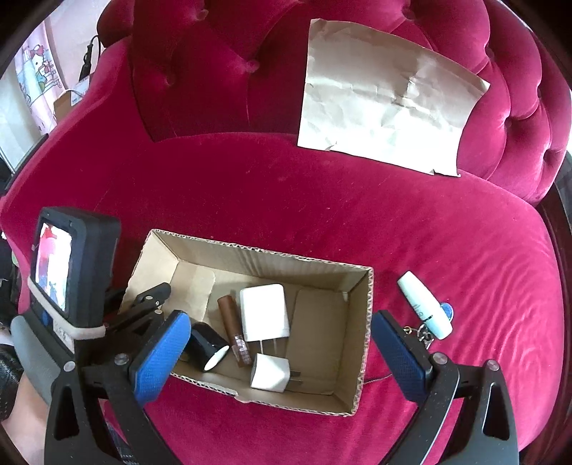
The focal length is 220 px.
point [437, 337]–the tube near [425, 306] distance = 4.0 centimeters
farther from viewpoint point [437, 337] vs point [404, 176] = point [404, 176]
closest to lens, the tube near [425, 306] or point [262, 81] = the tube near [425, 306]
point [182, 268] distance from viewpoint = 23.8 centimeters
